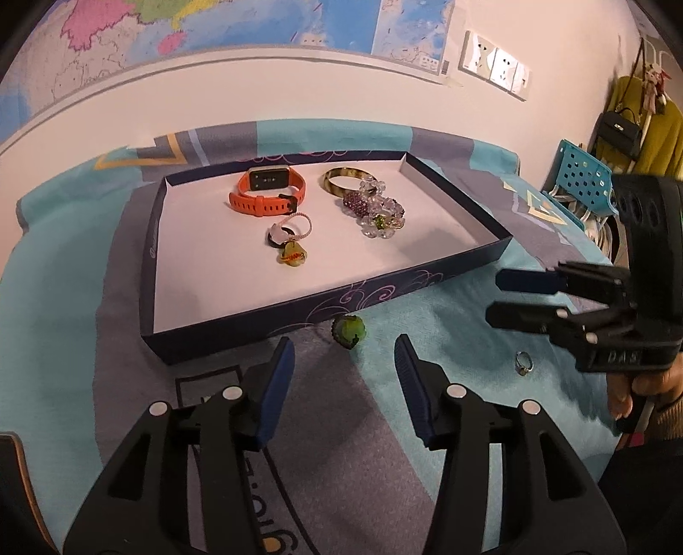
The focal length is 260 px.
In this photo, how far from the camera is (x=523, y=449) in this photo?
47 millimetres

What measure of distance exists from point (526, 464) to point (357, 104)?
0.433 m

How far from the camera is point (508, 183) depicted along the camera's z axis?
42.6cm

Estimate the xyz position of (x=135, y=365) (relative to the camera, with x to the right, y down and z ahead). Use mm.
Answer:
(-124, 54, 114)

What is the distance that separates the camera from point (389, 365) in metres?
0.148

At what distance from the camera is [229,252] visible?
186mm

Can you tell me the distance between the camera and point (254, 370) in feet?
0.291

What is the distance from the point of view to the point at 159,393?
0.108 metres

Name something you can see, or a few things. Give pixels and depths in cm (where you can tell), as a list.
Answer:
- jewelry box (239, 329): 12.7 cm
- green bead ring (349, 330)

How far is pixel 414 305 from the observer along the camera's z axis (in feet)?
0.597

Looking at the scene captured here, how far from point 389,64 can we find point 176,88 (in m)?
0.307

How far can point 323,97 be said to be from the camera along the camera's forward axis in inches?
12.41

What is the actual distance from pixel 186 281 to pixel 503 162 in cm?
67.0

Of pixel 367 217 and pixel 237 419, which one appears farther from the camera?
pixel 367 217

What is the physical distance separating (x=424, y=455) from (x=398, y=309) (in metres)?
0.099

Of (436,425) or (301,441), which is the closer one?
(436,425)

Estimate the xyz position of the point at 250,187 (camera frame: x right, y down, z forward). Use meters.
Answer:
(-0.094, -0.089, 0.245)

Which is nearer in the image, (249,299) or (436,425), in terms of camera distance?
(436,425)
